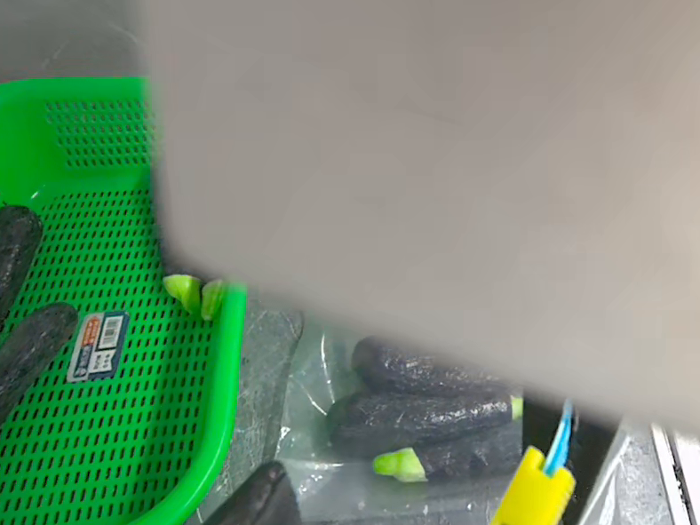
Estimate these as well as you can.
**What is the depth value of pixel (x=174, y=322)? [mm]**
~583 mm

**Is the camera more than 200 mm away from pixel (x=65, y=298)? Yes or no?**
yes

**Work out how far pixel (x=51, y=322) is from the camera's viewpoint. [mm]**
~562 mm

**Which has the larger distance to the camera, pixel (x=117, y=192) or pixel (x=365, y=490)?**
pixel (x=117, y=192)

